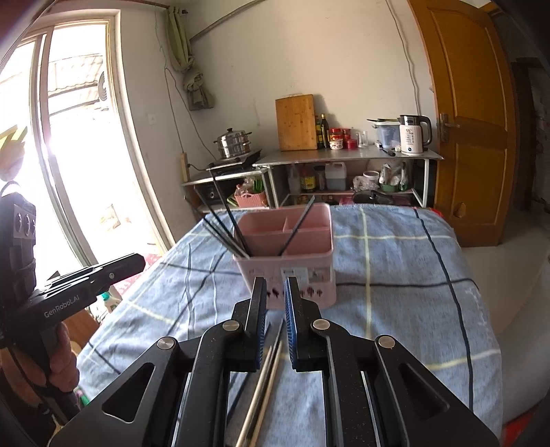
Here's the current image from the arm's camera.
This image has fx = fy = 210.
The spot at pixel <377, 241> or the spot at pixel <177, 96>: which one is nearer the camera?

The spot at pixel <377, 241>, by the look of it.

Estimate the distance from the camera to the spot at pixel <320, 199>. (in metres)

Roughly 1.70 m from the viewpoint.

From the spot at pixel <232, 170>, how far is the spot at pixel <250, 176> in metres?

Close to 0.13 m.

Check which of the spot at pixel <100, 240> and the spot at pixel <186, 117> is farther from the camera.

Farther: the spot at pixel <100, 240>

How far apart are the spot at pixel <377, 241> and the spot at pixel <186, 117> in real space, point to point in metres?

I'd say 1.74 m.

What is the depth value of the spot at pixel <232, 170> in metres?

Roughly 1.43 m from the viewpoint.

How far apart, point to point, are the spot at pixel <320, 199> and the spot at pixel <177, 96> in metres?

About 1.49 m apart.

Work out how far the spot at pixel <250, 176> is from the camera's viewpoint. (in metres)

Roughly 1.46 m.

